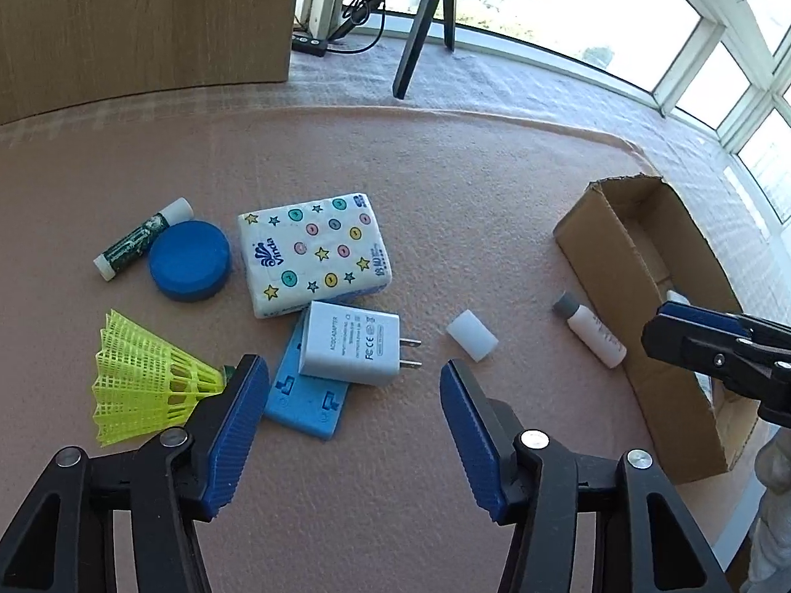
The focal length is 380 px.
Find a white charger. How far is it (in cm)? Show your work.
Pixel: (350, 344)
Opposite edges: (303, 336), (399, 352)
Size in pixels = sqrt((399 - 303)^2 + (352 - 336)^2) = 97 px
True size ≈ 4.8 cm
Depth = focal length * true size / size in pixels = 380 * 4.8 / 97 = 18.8 cm
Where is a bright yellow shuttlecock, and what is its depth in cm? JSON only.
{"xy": [148, 386], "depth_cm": 13.1}
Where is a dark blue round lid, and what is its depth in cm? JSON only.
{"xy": [189, 258], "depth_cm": 20.0}
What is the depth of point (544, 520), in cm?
5.0
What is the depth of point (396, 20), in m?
0.445
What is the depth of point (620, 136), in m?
0.454
